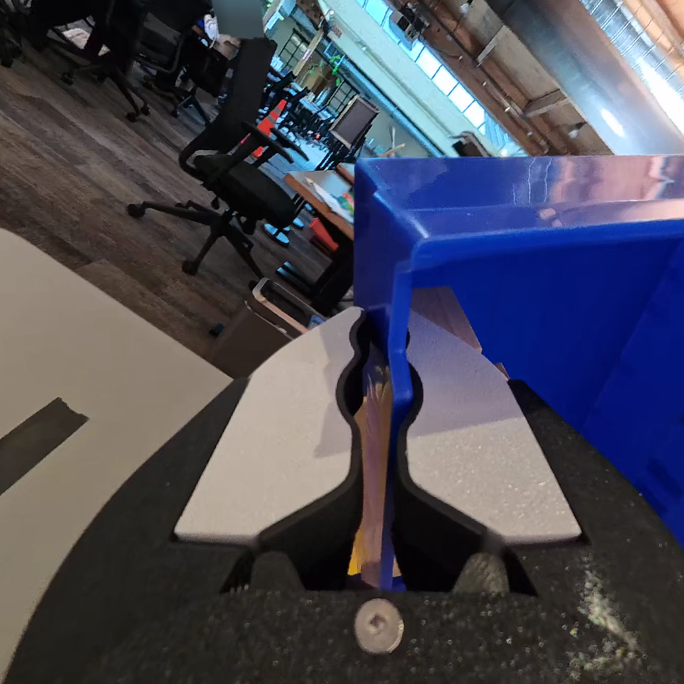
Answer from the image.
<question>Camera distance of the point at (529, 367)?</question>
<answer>The camera is 22.4 centimeters from the point at (529, 367).</answer>
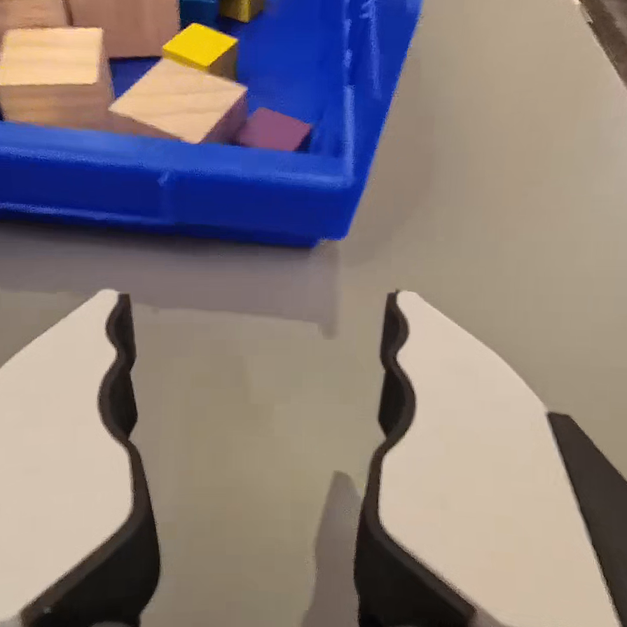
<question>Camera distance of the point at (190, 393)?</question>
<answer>The camera is 18.9 centimeters from the point at (190, 393).</answer>
